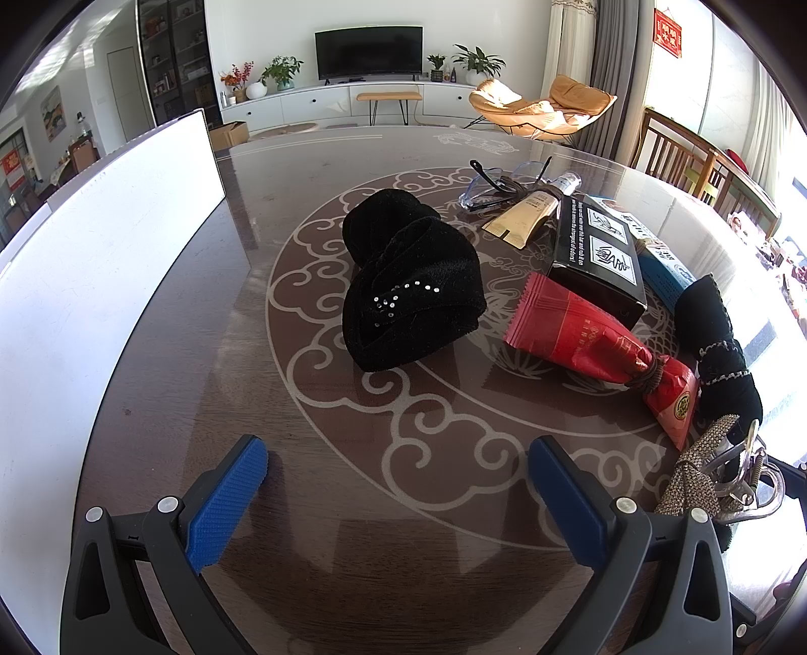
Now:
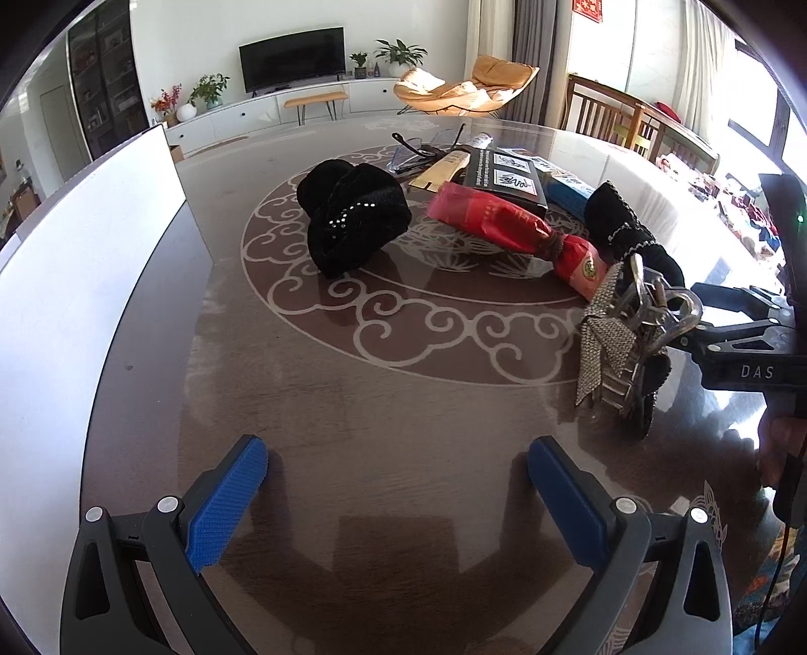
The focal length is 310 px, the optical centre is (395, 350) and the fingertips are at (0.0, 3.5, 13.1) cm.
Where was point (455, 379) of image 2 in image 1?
[492, 536]
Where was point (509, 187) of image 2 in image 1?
[607, 270]
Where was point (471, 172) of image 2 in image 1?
[563, 235]
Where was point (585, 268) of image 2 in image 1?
[678, 405]
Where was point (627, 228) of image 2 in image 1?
[723, 348]
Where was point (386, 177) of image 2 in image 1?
[458, 241]
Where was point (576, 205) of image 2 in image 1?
[666, 289]
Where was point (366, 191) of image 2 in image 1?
[430, 261]
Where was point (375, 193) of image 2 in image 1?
[442, 268]
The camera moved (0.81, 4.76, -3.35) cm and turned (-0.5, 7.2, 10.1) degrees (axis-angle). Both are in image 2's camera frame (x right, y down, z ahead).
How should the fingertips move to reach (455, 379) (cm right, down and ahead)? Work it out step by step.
Same point in image 1: (492, 536)
Lens distortion: too large to triangulate
Depth by eye ≈ 13.1 cm
Right of the camera = (x − centre x) × depth ÷ focal length = (455 − 395) × 13.1 ÷ 310 = 2.5 cm
Down from the camera = (y − centre y) × depth ÷ focal length = (379 − 350) × 13.1 ÷ 310 = 1.2 cm
From the fingertips = (right, down, depth) − fingertips = (2.5, 1.2, 13.1) − (0.0, 3.5, 13.1) = (2.5, -2.3, 0.0) cm
Between the fingers? no
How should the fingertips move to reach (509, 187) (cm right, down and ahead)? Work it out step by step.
Same point in image 1: (607, 270)
Lens distortion: too large to triangulate
Depth by eye ≈ 17.9 cm
Right of the camera ≈ 7.7 cm
Down from the camera ≈ -11.1 cm
From the fingertips = (right, down, depth) − fingertips = (7.7, -11.1, 17.9) − (0.0, 3.5, 13.1) = (7.7, -14.6, 4.8) cm
Between the fingers? no
